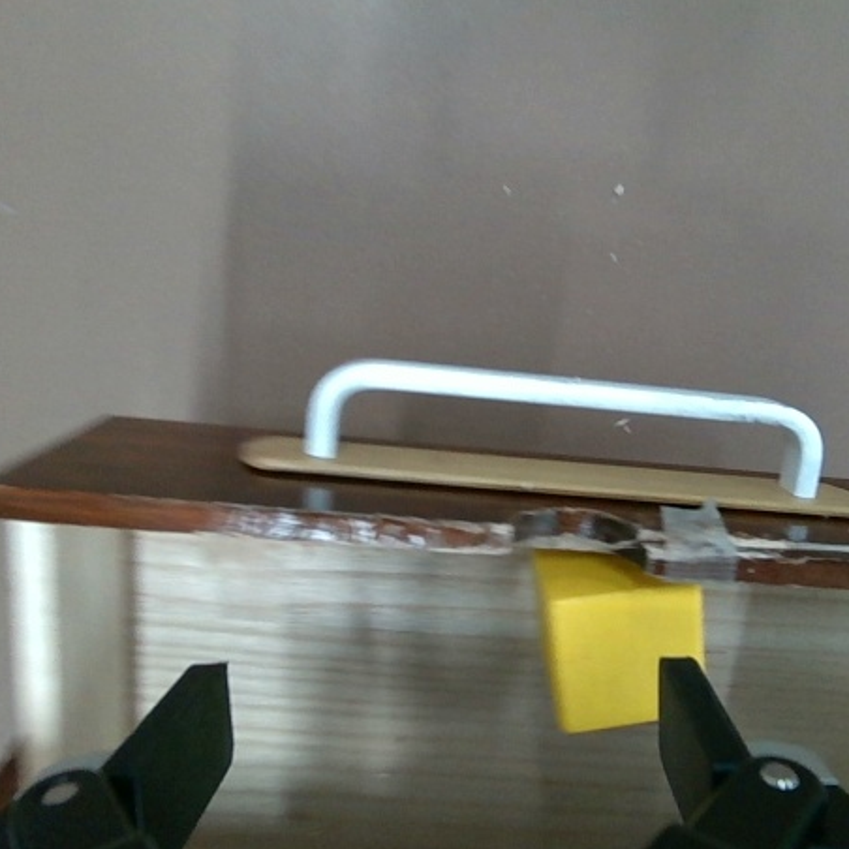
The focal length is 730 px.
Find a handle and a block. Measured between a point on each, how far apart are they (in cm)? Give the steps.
Handle: at (562, 391), depth ≈ 22.7 cm
Block: at (618, 635), depth ≈ 22.4 cm
Gap in the image plane ≈ 7.7 cm
Depth gap = 22.7 - 22.4 = 0.3 cm
Distance = √(gap in the image plane² + depth gap²) = √(7.7² + 0.3²) = 7.7 cm
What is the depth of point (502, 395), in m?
0.226
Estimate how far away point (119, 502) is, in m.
0.183
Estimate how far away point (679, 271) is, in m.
0.367
